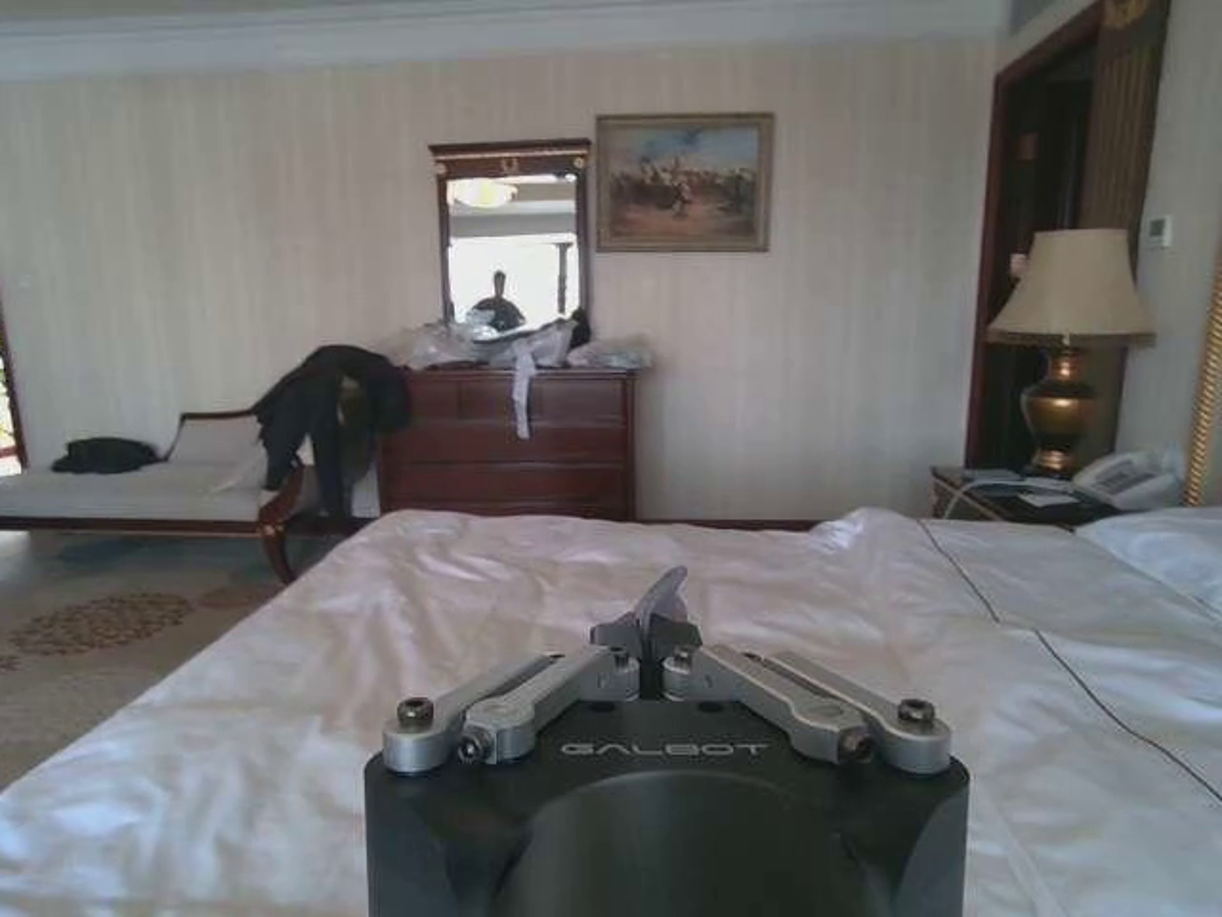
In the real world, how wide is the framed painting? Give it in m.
0.81

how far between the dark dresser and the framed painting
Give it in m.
1.49

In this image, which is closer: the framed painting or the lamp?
lamp

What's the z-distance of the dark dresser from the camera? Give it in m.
3.31

